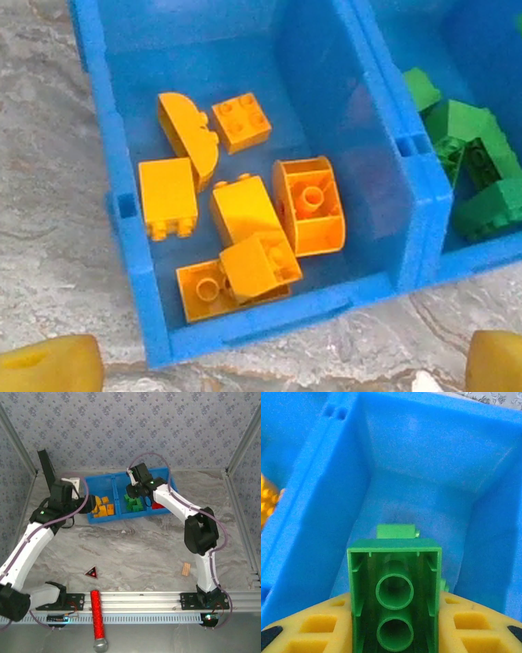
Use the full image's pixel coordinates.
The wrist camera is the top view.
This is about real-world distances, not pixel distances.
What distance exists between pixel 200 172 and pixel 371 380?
169 millimetres

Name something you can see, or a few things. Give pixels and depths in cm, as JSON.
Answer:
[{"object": "yellow-orange bricks", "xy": [241, 220], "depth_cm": 32.9}, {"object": "bin", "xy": [268, 314], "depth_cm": 29.3}]

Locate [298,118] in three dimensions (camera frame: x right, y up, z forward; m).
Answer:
(0.028, 0.057, 0.394)

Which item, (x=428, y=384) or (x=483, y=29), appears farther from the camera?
(x=483, y=29)

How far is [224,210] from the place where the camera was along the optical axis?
0.330 metres

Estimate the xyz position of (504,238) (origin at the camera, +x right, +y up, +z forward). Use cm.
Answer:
(15.2, -2.7, 33.4)

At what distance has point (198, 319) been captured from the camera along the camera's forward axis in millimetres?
311

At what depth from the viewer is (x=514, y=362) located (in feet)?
0.251

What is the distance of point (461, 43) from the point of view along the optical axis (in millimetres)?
430

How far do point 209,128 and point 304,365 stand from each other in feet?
0.559

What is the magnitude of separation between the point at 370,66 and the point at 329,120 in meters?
0.060

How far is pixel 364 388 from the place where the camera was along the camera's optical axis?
0.343 meters

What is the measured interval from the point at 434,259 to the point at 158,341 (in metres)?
0.153

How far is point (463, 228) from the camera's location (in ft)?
1.231

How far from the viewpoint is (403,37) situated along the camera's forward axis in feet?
1.455

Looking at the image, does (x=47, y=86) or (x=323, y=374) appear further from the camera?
(x=47, y=86)

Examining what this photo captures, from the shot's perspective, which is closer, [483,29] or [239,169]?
[239,169]

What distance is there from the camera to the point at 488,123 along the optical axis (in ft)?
1.258
